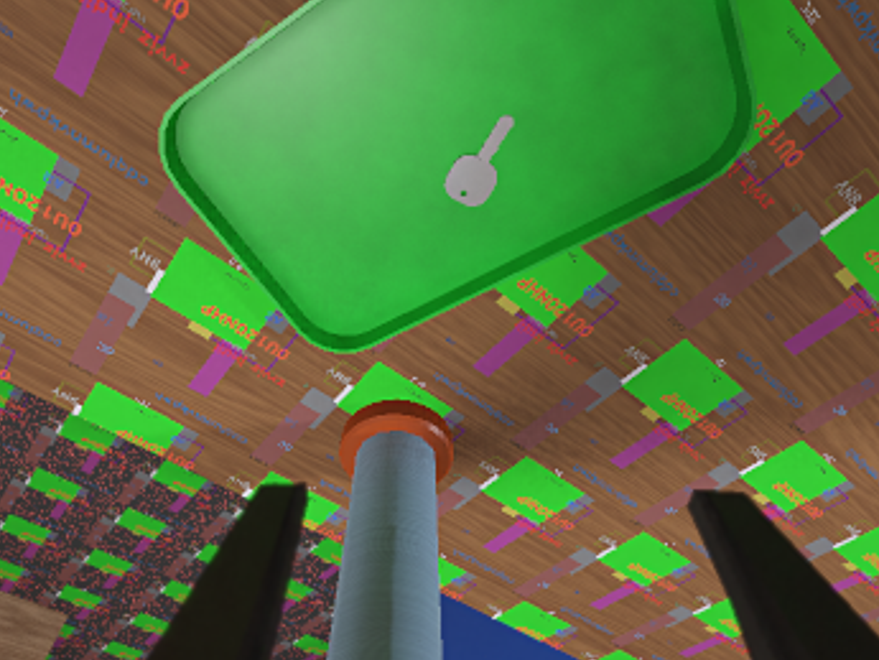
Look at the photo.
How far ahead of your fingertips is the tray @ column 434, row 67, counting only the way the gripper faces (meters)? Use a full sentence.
To be level with the tray @ column 434, row 67, the gripper must still advance 0.26 m.

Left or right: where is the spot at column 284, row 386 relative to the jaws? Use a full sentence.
Measured against the claw, the spot at column 284, row 386 lies left.

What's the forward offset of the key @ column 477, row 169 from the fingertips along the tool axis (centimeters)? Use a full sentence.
For the fingertips to be even with the key @ column 477, row 169, the arm must advance 26 cm.

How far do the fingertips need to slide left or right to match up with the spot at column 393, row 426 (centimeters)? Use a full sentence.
The left/right gap between the gripper fingers and the spot at column 393, row 426 measures 4 cm left.

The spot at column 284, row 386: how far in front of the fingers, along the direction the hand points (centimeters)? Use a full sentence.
The remaining forward travel before the fingers are even with the spot at column 284, row 386 is 26 cm.

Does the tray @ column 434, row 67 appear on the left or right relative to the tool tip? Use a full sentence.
Relative to the end effector, the tray @ column 434, row 67 falls on the left.

